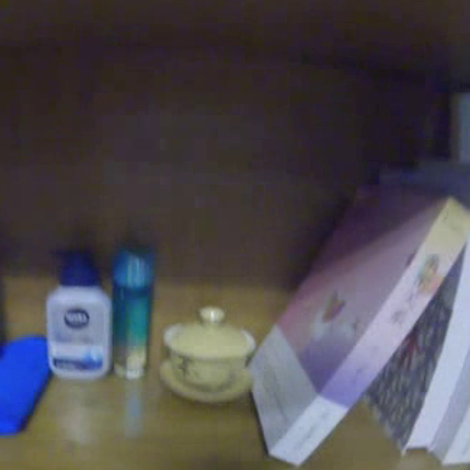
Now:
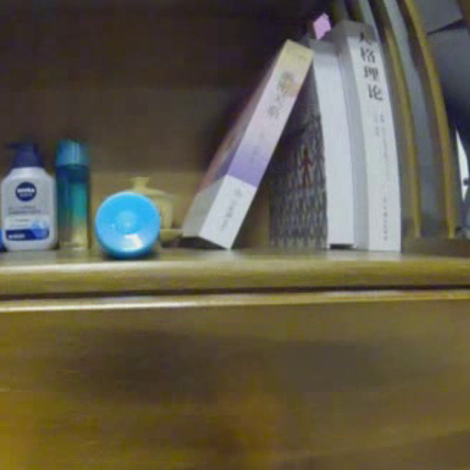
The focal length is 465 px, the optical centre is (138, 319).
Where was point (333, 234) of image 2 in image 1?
[413, 440]
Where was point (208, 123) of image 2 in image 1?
[301, 231]
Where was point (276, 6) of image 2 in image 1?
[415, 67]
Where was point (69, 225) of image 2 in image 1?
[126, 347]
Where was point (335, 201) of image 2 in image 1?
[429, 409]
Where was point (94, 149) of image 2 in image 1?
[158, 257]
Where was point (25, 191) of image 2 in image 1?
[75, 317]
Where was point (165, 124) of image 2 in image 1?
[248, 225]
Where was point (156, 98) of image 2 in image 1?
[244, 191]
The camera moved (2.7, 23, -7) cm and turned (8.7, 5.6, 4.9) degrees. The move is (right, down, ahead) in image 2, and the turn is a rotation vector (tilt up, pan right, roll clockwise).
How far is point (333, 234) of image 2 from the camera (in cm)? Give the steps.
Match in image 1: (413, 440)
Lens distortion: too large to triangulate
Depth by eye ≈ 38.3 cm
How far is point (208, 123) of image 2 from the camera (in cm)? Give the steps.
Match in image 1: (301, 231)
Lens distortion: too large to triangulate
Depth by eye ≈ 51.5 cm
